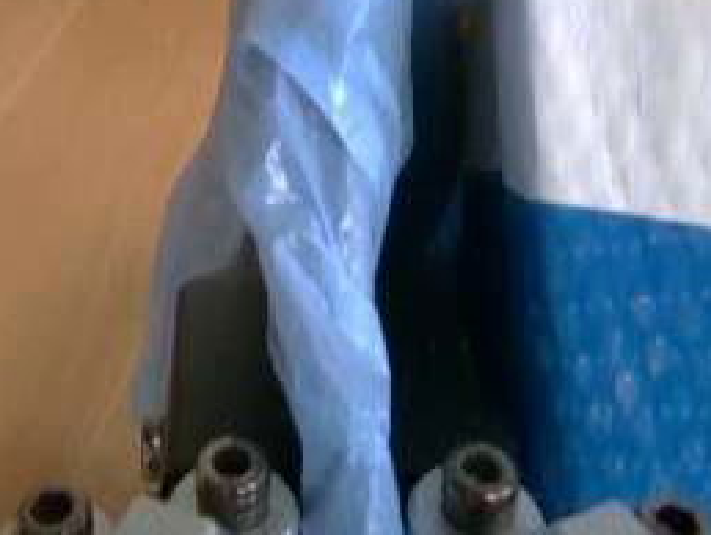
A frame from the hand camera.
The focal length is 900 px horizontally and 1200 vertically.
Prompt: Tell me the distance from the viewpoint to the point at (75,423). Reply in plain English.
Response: The point at (75,423) lies at roughly 48.6 cm from the camera.

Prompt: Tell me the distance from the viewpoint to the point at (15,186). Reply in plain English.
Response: The point at (15,186) lies at roughly 53.7 cm from the camera.

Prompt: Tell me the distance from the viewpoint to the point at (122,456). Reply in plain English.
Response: The point at (122,456) lies at roughly 48.7 cm from the camera.

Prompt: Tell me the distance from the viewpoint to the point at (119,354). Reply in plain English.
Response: The point at (119,354) lies at roughly 51.1 cm from the camera.

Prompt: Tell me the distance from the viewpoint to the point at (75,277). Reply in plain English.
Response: The point at (75,277) lies at roughly 52.4 cm from the camera.

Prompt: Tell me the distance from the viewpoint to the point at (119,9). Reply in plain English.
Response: The point at (119,9) lies at roughly 62.3 cm from the camera.

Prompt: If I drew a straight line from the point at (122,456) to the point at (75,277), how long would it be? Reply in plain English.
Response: From the point at (122,456) to the point at (75,277) it is 9.1 cm.

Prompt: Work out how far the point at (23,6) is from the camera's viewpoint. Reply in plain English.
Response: In camera coordinates, the point at (23,6) has a depth of 59.9 cm.

